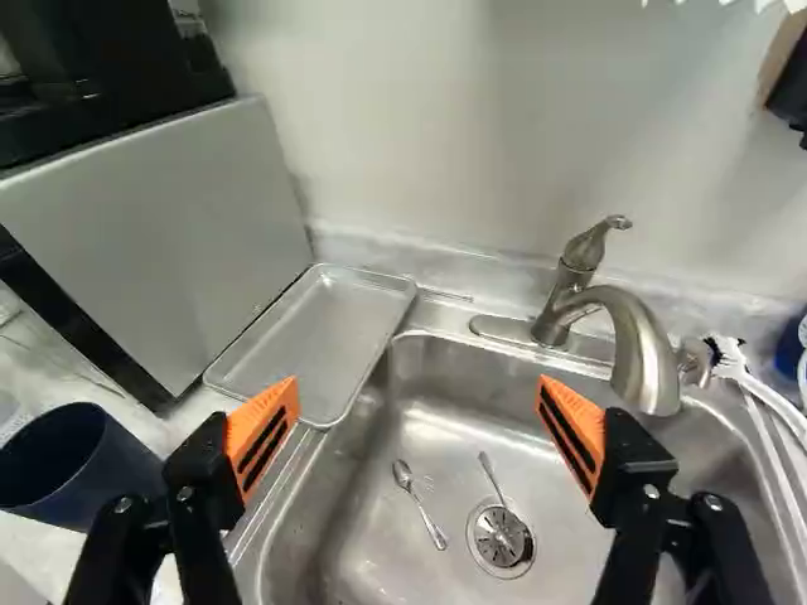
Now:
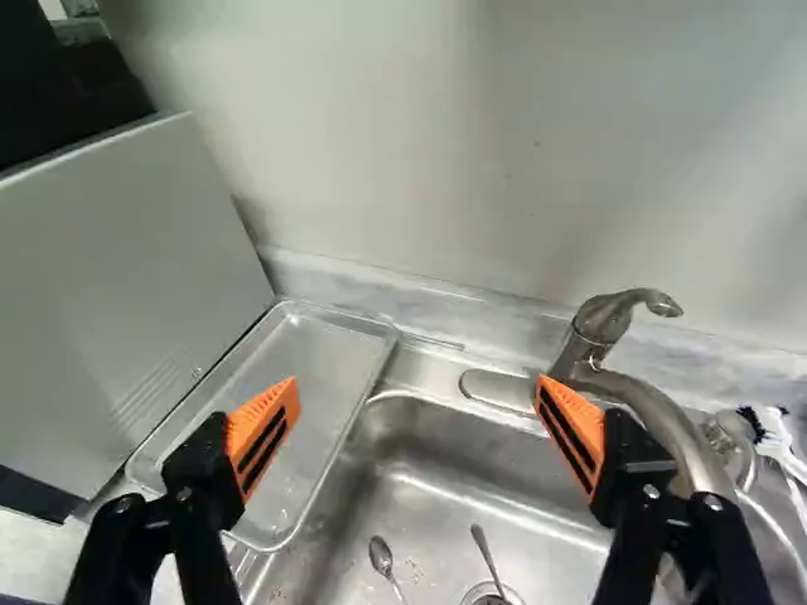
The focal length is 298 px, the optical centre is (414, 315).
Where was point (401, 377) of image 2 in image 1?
[420, 320]
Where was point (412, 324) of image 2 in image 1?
[430, 280]
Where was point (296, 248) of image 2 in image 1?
[336, 217]
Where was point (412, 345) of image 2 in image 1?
[430, 298]
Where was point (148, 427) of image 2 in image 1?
[218, 349]
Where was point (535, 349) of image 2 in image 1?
[532, 299]
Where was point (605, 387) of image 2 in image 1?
[583, 298]
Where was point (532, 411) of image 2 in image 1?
[530, 343]
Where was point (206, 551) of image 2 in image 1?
on the gripper
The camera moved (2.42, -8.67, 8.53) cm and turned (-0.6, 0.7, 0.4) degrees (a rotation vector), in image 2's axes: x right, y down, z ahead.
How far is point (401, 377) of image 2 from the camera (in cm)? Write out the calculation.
Same point in image 1: (420, 320)
Lens distortion: small
With the camera's turn undone = (420, 320) rotated by (0.6, -0.7, -0.4) degrees = (416, 317)
Parallax in y = 317 - 377 = -60 px
Pixels from centre = 317 - 315 = 2 px
Depth = (focal length × move down - pixels from centre × move ahead) / parallax = (298 × (-8.67) - 2 × 8.53) / (-60) = (-2583.66 - 17.06) / (-60) = -2600.72 / (-60) = 43.3 cm
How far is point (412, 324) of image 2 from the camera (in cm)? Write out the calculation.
Same point in image 1: (430, 280)
Lens distortion: small
With the camera's turn undone = (430, 280) rotated by (0.6, -0.7, -0.4) degrees = (426, 277)
Parallax in y = 277 - 324 = -47 px
Pixels from centre = 277 - 315 = -38 px
Depth = (focal length × move down - pixels from centre × move ahead) / parallax = (298 × (-8.67) - (-38) × 8.53) / (-47) = (-2583.66 - (-324.14)) / (-47) = -2259.52 / (-47) = 48.1 cm
